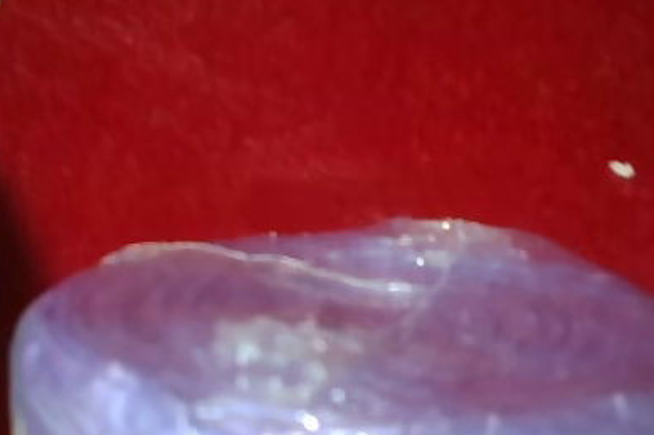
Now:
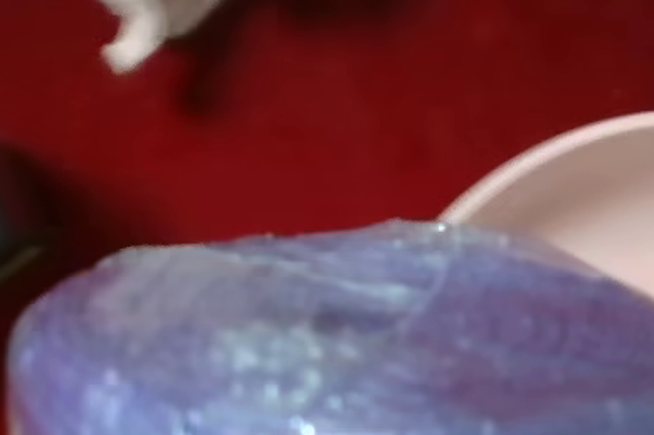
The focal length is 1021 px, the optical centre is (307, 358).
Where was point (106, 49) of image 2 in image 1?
out of view
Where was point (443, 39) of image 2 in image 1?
out of view
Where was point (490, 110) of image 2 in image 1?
out of view
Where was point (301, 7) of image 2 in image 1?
out of view
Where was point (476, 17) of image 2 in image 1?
out of view
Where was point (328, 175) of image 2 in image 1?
out of view
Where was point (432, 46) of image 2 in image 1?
out of view
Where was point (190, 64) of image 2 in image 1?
out of view
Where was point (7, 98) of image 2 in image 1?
out of view
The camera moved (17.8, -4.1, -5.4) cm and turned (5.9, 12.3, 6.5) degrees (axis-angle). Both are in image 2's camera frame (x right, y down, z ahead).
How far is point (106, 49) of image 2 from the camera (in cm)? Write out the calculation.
Match in image 1: out of view, so can't triangulate
Estimated depth ~ 28.5 cm
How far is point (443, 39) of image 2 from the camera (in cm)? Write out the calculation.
Match in image 1: out of view, so can't triangulate
Estimated depth ~ 29.5 cm
